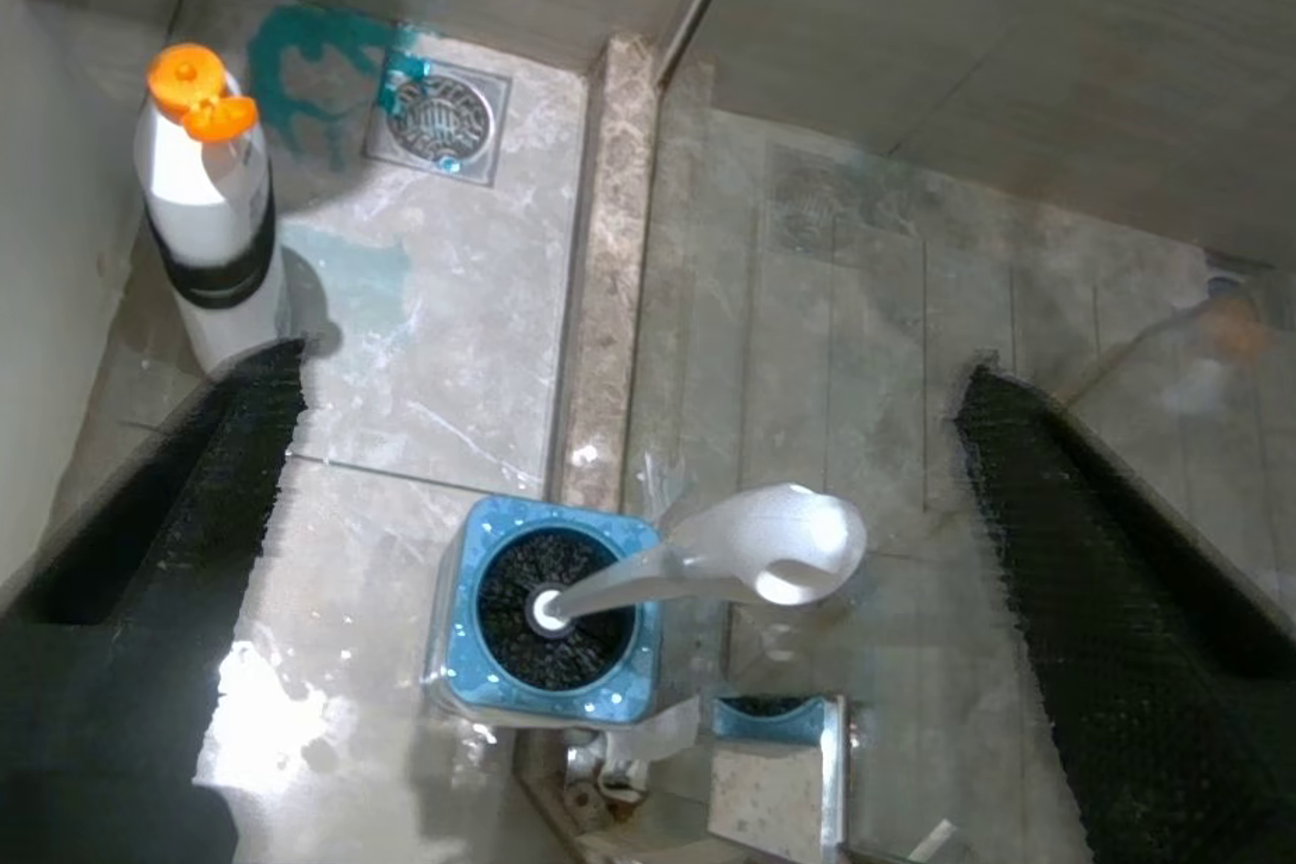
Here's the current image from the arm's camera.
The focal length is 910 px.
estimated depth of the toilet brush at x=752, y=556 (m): 0.189
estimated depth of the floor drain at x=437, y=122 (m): 0.703
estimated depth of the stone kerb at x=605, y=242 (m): 0.652
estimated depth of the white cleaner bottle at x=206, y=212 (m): 0.407
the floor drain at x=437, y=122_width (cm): 9.4
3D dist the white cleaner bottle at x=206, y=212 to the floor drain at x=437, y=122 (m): 0.335
